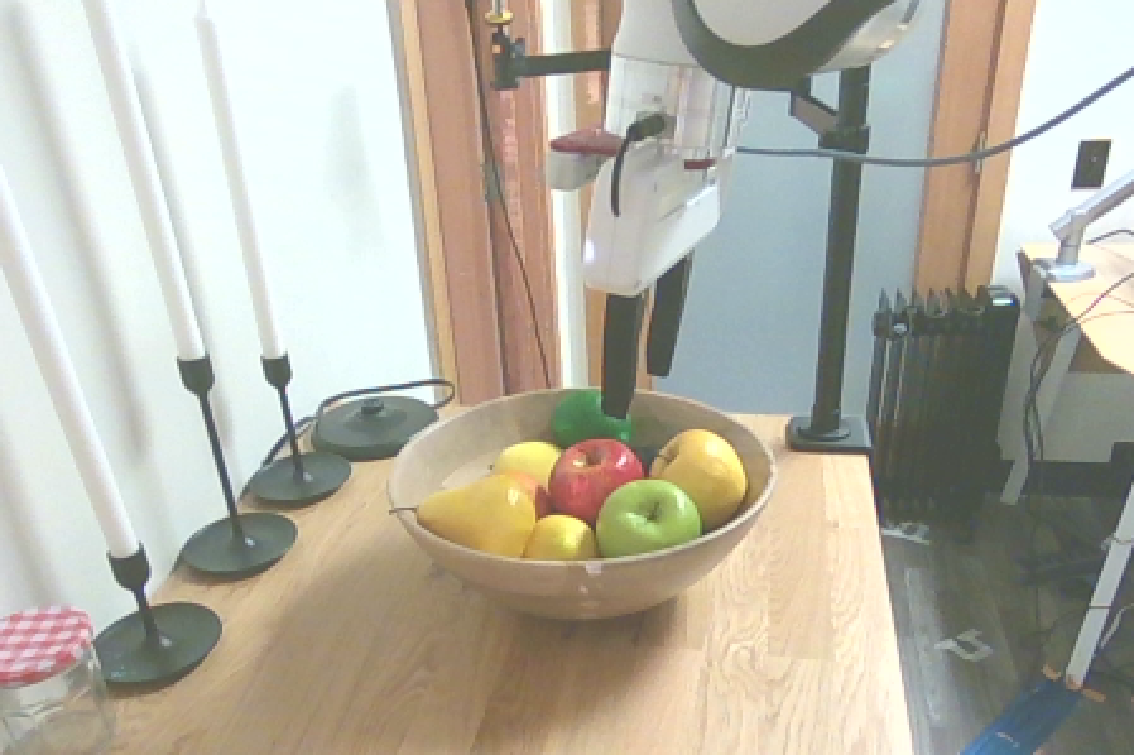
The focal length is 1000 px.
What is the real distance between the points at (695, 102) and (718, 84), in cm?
1.6
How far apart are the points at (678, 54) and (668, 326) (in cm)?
20.6
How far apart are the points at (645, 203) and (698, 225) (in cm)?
13.1
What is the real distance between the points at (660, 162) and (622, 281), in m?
0.069
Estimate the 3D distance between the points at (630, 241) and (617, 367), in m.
0.107
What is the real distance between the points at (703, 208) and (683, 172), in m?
0.073
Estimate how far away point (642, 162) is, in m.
0.565
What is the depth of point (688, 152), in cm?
61.0
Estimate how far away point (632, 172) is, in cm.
56.2
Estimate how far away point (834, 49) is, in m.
0.461
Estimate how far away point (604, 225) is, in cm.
57.3
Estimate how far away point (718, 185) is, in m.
0.706
